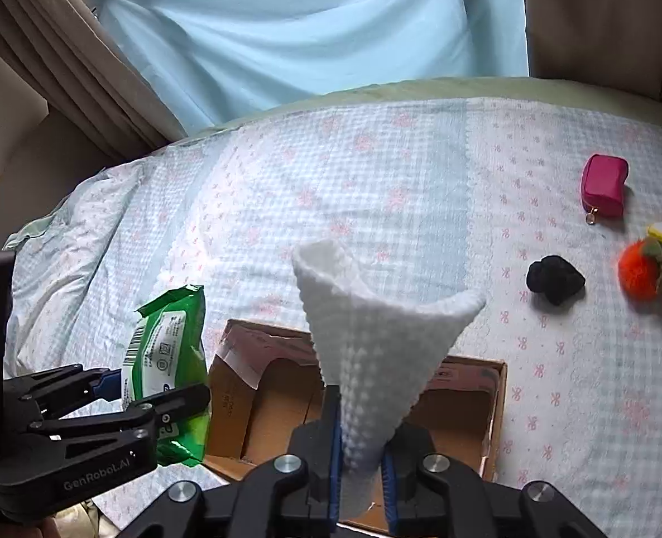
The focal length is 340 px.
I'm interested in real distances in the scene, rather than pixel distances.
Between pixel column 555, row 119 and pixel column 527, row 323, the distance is 41.2 centimeters.
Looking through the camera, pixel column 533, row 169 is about 46.0 centimeters away.
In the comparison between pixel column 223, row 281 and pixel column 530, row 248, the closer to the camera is pixel column 530, row 248.
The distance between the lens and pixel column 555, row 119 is 48.9 centimeters.
